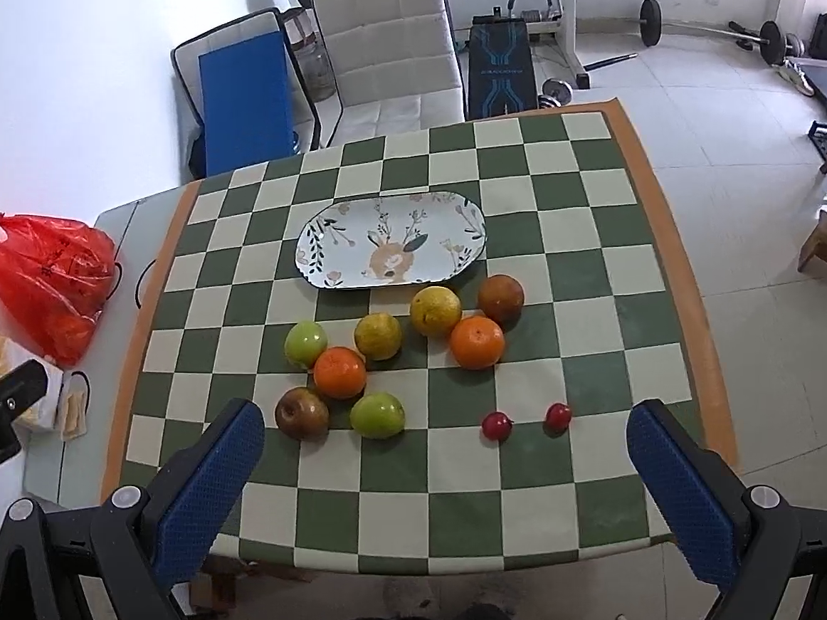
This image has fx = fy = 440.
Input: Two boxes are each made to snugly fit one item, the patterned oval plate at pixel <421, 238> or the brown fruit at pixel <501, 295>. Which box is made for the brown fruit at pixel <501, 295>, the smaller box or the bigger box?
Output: The smaller box.
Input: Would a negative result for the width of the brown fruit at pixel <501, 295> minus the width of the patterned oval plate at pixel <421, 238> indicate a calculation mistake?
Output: No.
